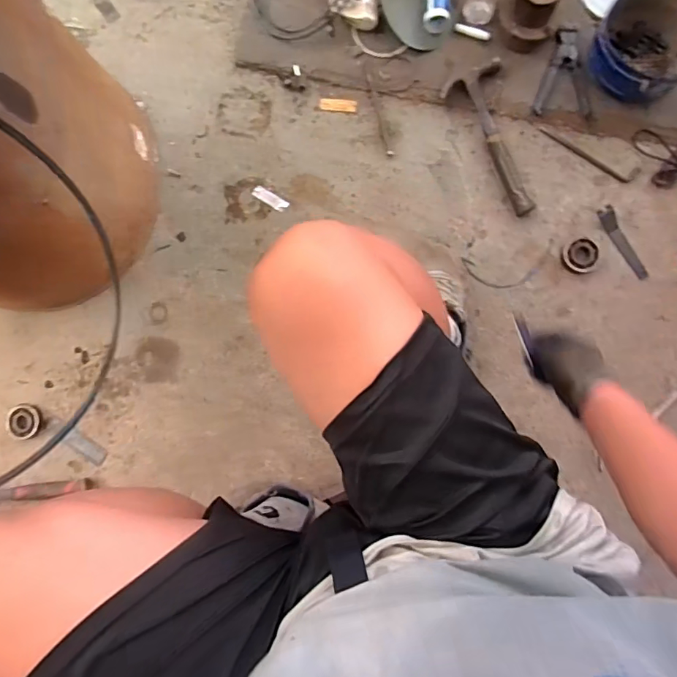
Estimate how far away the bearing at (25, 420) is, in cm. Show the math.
Edge pixels: (5, 422), (44, 422)
Real size parallel to the image plane ≈ 8.3 cm
Size in the image = 44 - 5 = 39 px
Focal length ≈ 470 px
Distance from the camera = focal length * real size / size in the image = 470 * 8.3 / 39 = 100.0 cm
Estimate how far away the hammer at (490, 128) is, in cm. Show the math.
Edge pixels: (482, 63), (519, 217)
Real size parallel to the image plane ≈ 32.5 cm
Size in the image = sqrt((519 - 482)^2 + (217 - 63)^2) = 158 px
Distance from the camera = focal length * real size / size in the image = 470 * 32.5 / 158 = 96.7 cm
